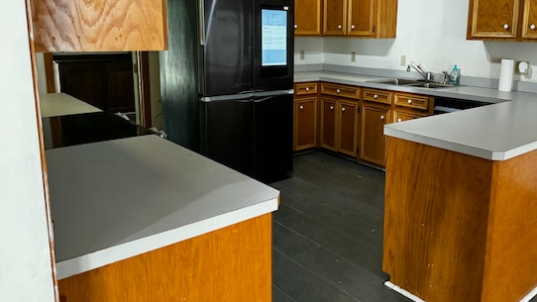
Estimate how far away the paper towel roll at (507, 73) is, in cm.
353.9
